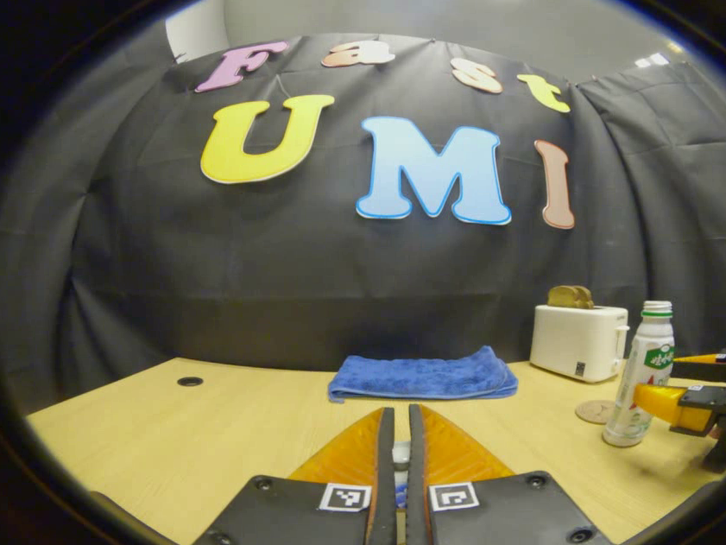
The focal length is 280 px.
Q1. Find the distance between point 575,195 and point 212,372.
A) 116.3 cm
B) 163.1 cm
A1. A

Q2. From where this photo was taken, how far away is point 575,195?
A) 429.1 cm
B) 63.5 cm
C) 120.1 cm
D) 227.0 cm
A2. B

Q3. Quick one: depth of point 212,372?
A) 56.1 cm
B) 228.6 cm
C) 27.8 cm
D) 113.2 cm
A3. A

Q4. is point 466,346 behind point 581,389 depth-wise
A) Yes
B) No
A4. A

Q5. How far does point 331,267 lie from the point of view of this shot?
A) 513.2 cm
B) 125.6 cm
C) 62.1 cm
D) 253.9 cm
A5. C

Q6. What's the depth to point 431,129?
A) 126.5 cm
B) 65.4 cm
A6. B

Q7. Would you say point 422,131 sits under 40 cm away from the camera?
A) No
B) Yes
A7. A

